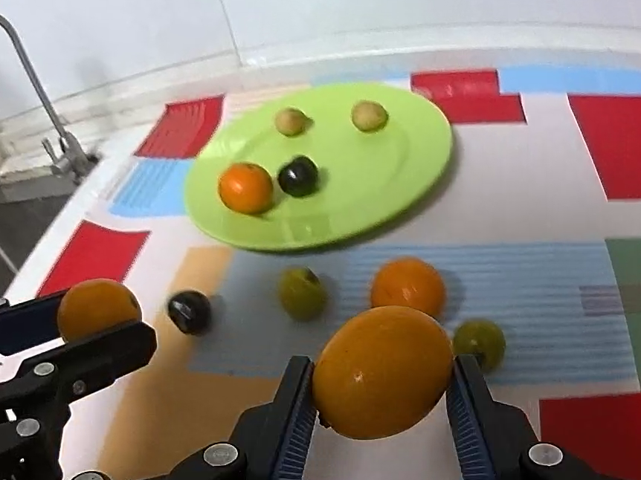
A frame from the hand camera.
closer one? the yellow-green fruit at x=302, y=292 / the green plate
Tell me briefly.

It looks like the yellow-green fruit is nearer.

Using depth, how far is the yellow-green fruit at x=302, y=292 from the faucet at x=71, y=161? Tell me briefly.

Straight line: 0.401 m.

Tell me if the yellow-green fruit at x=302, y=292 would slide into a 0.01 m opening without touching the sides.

nope

